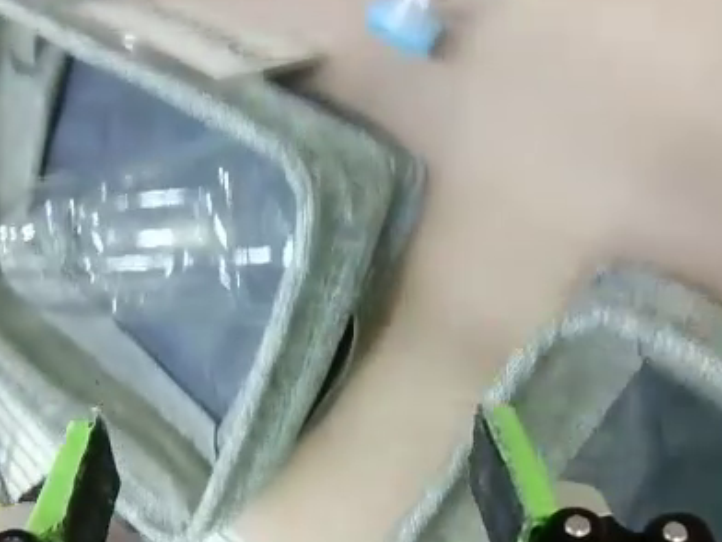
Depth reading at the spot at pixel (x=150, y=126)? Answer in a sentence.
The camera is 37.6cm from the spot at pixel (x=150, y=126).
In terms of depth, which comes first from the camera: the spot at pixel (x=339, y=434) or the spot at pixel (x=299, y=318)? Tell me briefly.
The spot at pixel (x=299, y=318), it seems.
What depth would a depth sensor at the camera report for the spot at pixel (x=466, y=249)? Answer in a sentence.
It's 30.5cm away.
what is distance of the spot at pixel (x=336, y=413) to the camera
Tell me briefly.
Roughly 34.8cm.
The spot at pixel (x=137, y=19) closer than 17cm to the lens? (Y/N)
N
